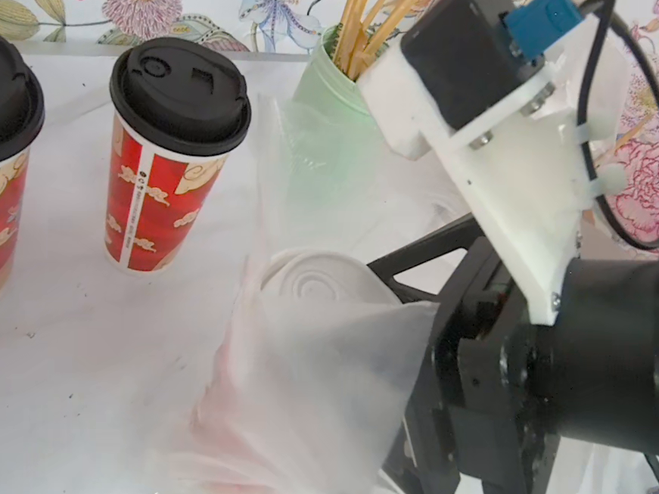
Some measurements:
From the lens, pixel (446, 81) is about 13.0 cm away.
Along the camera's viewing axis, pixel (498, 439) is 13.8 cm out.
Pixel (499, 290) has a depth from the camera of 15.7 cm.
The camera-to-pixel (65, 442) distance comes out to 35.4 cm.
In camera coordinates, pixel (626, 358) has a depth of 13.5 cm.
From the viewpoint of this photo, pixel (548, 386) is 14.6 cm away.
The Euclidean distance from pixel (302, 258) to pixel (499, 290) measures 9.4 cm.
